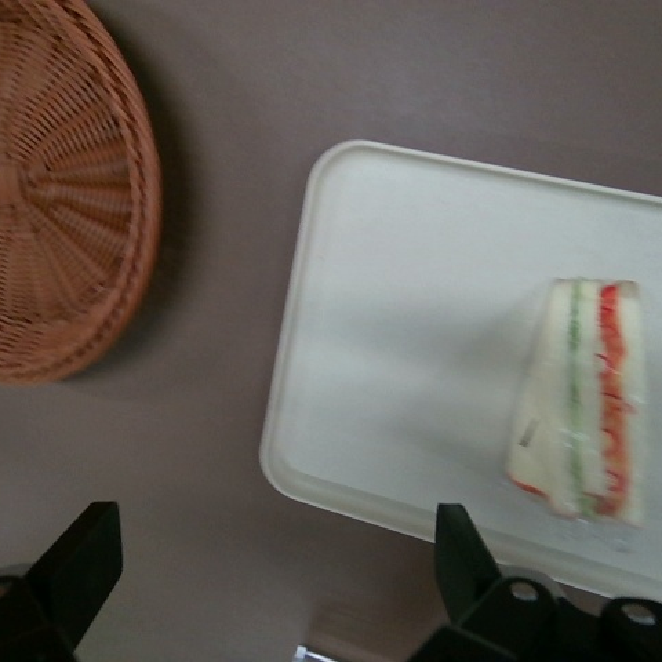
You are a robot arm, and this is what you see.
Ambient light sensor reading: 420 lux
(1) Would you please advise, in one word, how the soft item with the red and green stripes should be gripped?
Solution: Gently
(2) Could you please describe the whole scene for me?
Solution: A white tray holding what looks like a wrapped sandwich, with red and green layers, rests on a greyish-brown surface. A round, reddish-brown wicker basket is partly visible at the upper left. Black gripper fingers show along the bottom edge.
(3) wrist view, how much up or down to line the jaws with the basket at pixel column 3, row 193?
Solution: Up by 12.0 cm.
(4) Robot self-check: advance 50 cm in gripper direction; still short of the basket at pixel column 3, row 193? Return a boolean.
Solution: False
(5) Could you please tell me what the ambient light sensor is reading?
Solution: 420 lux
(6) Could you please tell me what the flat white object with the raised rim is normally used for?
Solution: It is a tray, normally used for carrying or serving food and other items.
